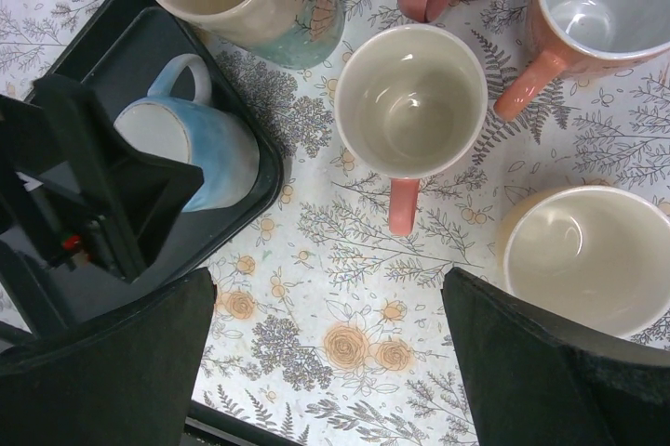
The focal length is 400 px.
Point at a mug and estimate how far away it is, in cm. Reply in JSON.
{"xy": [173, 127], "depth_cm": 27.4}
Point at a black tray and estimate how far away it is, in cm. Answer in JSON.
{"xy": [121, 50], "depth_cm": 38.4}
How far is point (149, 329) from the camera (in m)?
0.096
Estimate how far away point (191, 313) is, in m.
0.125
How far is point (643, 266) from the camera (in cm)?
21.6
